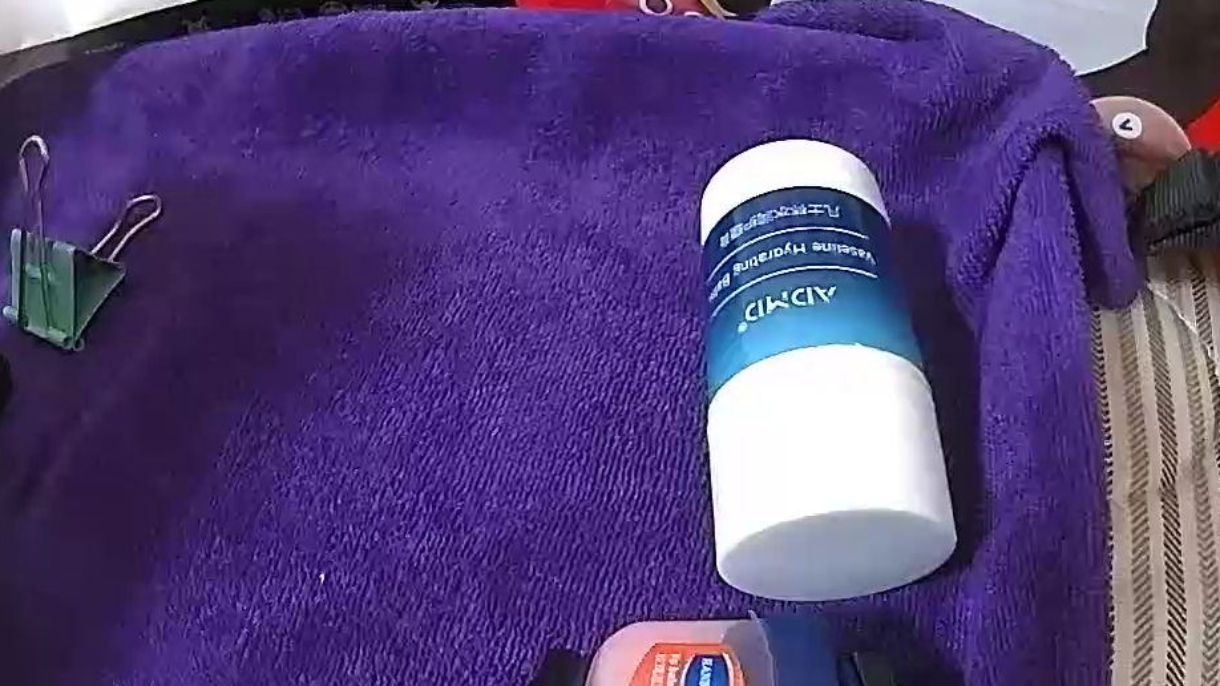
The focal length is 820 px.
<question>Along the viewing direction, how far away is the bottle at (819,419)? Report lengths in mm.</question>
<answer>around 112 millimetres</answer>
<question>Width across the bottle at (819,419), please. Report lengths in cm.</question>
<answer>around 3.2 centimetres</answer>
